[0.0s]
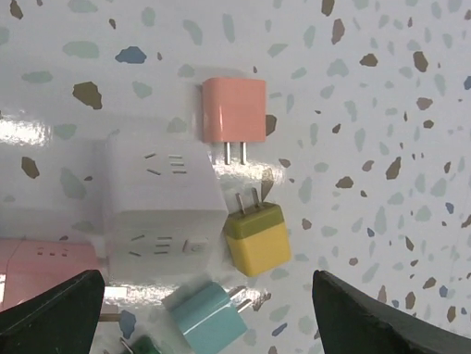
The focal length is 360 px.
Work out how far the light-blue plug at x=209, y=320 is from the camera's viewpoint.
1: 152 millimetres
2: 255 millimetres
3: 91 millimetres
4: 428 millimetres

2

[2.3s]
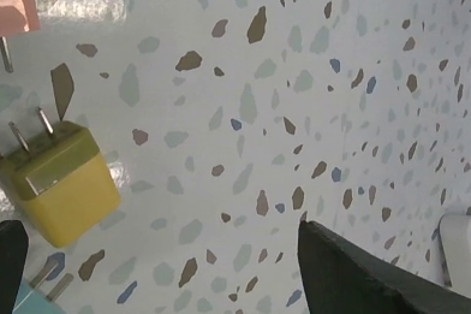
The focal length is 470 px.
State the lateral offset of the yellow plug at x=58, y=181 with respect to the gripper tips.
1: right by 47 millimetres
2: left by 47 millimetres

2

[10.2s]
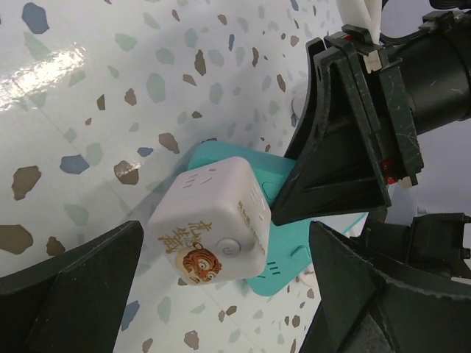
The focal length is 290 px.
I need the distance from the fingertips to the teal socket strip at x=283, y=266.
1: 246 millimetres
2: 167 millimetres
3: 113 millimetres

3

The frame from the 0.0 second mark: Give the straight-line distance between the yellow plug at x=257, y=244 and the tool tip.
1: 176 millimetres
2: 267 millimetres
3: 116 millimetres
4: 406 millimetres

3

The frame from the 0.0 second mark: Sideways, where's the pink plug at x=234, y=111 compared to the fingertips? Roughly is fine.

Right by 15 millimetres

